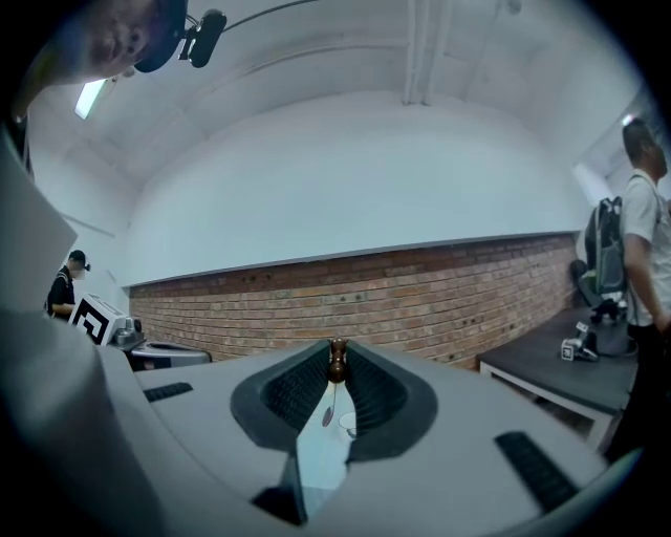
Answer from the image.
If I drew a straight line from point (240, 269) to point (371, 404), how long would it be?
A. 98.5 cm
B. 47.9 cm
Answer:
A.
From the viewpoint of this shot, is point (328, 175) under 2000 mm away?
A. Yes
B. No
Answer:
A.
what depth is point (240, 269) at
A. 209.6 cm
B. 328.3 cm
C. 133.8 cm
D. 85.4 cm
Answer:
D.
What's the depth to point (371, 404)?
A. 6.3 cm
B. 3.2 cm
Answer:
A.
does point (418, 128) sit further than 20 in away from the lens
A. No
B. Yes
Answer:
B.
